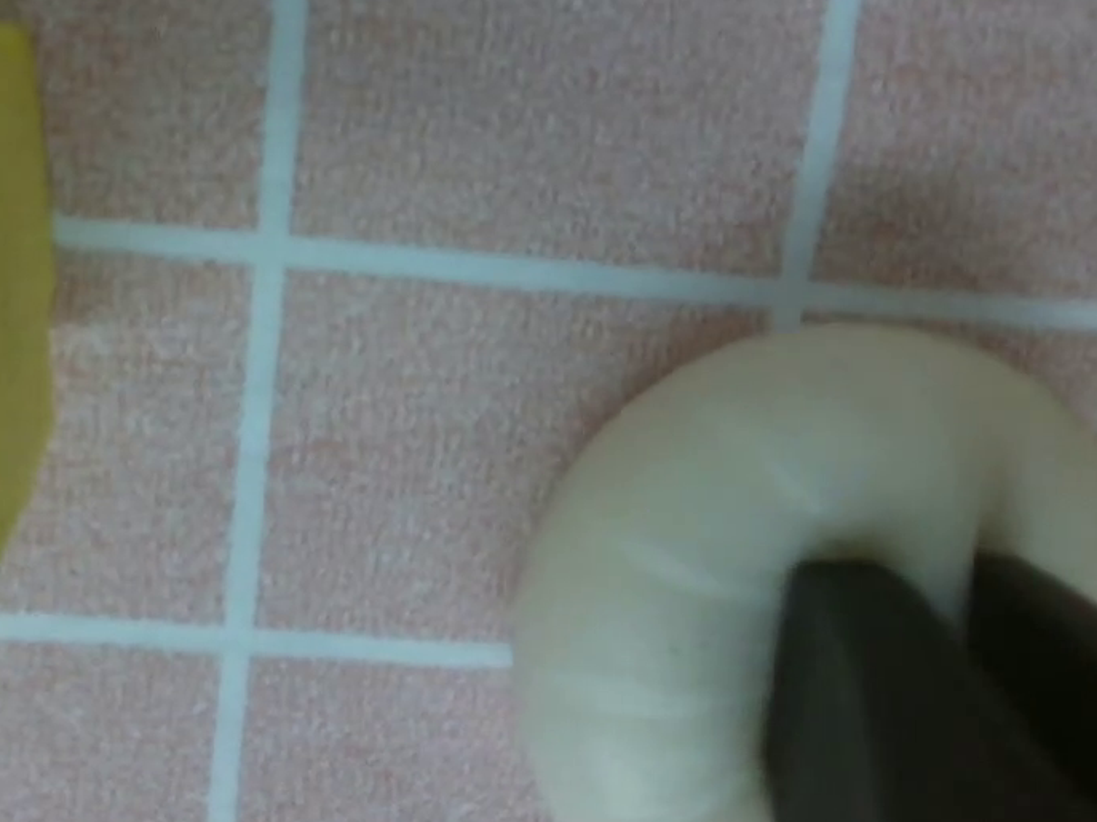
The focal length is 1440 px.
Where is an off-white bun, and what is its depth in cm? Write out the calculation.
Pixel: (840, 441)
Edge pixels: (524, 745), (1062, 408)
Span in pixels = √((1062 - 524)² + (745 - 408)²) = 635 px
Actual span ≈ 5.3 cm
Distance = focal length · actual span / span in pixels = 1440 · 5.3 / 635 = 12.0 cm
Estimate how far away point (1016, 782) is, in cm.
9.0
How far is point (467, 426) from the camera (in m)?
0.132
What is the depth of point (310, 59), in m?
0.122
